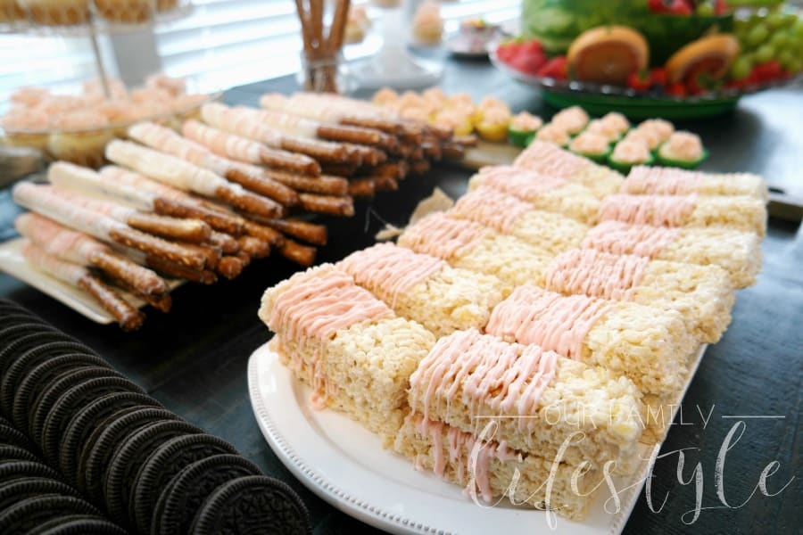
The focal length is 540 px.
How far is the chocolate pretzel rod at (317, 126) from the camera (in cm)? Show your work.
Opposite edges: (258, 117), (395, 144)
Real size ≈ 14.2 cm
Apparent size = √((395 - 258)² + (144 - 117)²) = 140 px
Depth = focal length × real size / apparent size = 540 × 14.2 / 140 = 54.8 cm
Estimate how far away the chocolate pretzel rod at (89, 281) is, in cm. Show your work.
Opposite edges: (23, 243), (142, 323)
Real size ≈ 9.0 cm
Apparent size = √((142 - 23)² + (323 - 243)²) = 143 px
Depth = focal length × real size / apparent size = 540 × 9.0 / 143 = 34.0 cm
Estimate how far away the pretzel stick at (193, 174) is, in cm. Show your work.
Opposite edges: (105, 147), (283, 211)
Real size ≈ 14.8 cm
Apparent size = √((283 - 105)² + (211 - 147)²) = 189 px
Depth = focal length × real size / apparent size = 540 × 14.8 / 189 = 42.3 cm
